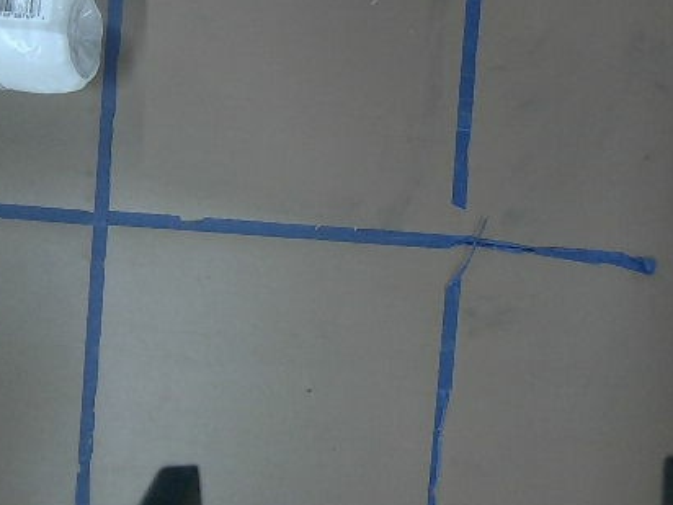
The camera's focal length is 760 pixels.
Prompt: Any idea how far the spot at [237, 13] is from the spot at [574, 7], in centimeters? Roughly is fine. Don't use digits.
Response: Twenty-three centimetres

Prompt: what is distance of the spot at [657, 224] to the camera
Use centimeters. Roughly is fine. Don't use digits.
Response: Fifty centimetres

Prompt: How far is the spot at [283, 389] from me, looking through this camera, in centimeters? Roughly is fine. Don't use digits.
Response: Fifty-three centimetres

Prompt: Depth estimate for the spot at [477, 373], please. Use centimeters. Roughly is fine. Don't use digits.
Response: Fifty-two centimetres

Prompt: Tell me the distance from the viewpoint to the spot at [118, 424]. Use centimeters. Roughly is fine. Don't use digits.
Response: Fifty-four centimetres

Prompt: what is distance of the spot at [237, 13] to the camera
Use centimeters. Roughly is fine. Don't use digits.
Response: Fifty-one centimetres

